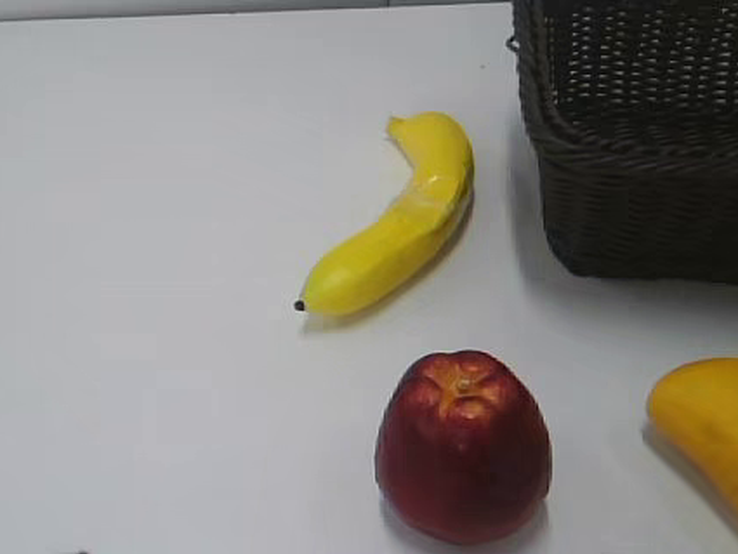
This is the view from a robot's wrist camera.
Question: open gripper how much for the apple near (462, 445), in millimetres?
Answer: about 69mm

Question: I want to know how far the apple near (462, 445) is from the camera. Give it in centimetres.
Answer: about 30.8cm

